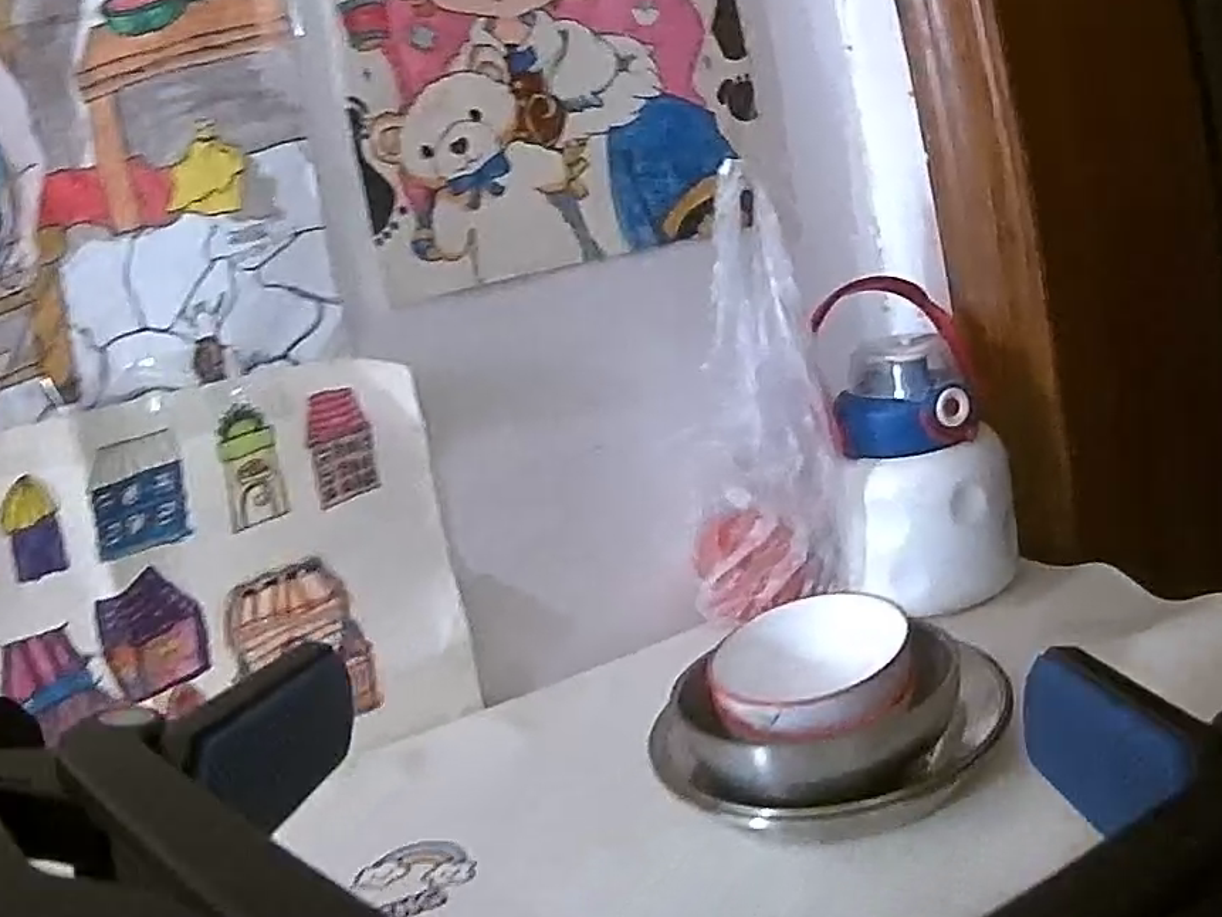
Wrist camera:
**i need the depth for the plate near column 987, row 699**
43.6 centimeters

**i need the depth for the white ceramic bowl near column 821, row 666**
42.7 centimeters

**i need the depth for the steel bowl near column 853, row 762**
39.4 centimeters

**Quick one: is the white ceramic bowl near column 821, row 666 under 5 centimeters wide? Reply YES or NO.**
NO

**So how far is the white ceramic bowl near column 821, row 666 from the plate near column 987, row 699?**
7.9 centimeters

